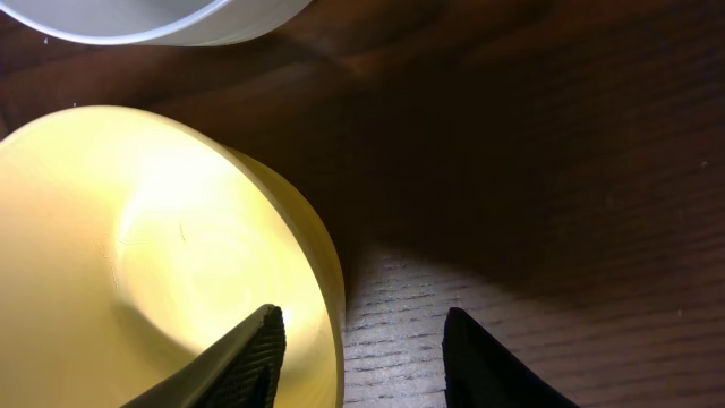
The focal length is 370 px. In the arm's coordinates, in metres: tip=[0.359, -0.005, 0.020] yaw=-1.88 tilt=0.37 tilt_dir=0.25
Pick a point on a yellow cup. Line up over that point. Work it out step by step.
Yellow cup: at (162, 237)
Going straight down, the gripper lands at: (377, 294)
Gap right in the image: about -0.079 m
Gap up in the image: about 0.018 m
Image right, in the arm's axes = (cos(yaw), sin(yaw)) = (cos(-1.88), sin(-1.88)) = (-0.304, -0.953)
Image up, in the arm's axes = (-sin(yaw), cos(yaw)) = (0.953, -0.304)
Move = gap right * image right + gap up * image up = -0.079 * (-0.304, -0.953) + 0.018 * (0.953, -0.304) = (0.041, 0.070) m
Goal = tip + move = (0.359, -0.005) + (0.041, 0.070) = (0.400, 0.065) m
Distance to move = sqrt(0.041^2 + 0.070^2) = 0.081 m
Lined up already (within 0.02 m)? 0.081 >= 0.02, so no
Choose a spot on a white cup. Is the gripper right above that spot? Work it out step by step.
White cup: at (88, 22)
Going straight down, the gripper lands at: (377, 294)
Gap right in the image: about -0.074 m
Gap up in the image: about 0.083 m
Image right, in the arm's axes = (cos(yaw), sin(yaw)) = (cos(-1.88), sin(-1.88)) = (-0.304, -0.953)
Image up, in the arm's axes = (-sin(yaw), cos(yaw)) = (0.953, -0.304)
Move = gap right * image right + gap up * image up = -0.074 * (-0.304, -0.953) + 0.083 * (0.953, -0.304) = (0.102, 0.045) m
Goal = tip + move = (0.359, -0.005) + (0.102, 0.045) = (0.461, 0.040) m
Distance to move = sqrt(0.102^2 + 0.045^2) = 0.111 m
Lined up (within 0.02 m)? 0.111 >= 0.02, so no
